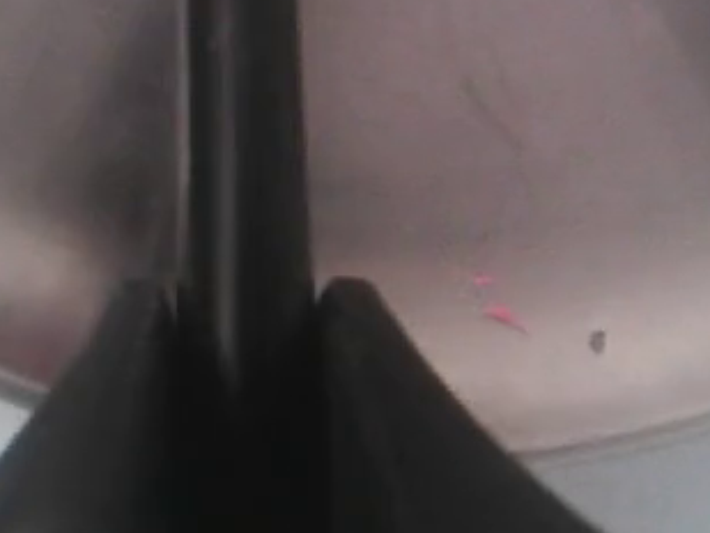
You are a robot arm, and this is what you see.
depth from camera for the spot at pixel (256, 90) The photo places the spot at pixel (256, 90) at a depth of 0.118 m.
At what distance from the camera does the spot at pixel (247, 260) appear? Relative to the camera, the spot at pixel (247, 260) sits at a depth of 0.114 m.
Can you tell how far the spot at pixel (593, 33) is from the camera? Looking through the camera, the spot at pixel (593, 33) is about 0.159 m away.
How far off is the spot at pixel (423, 265) from whoever took this picture? Looking through the camera, the spot at pixel (423, 265) is about 0.159 m away.
I want to know how far the spot at pixel (175, 426) is from the camera. The camera's distance to the spot at pixel (175, 426) comes out to 0.091 m.
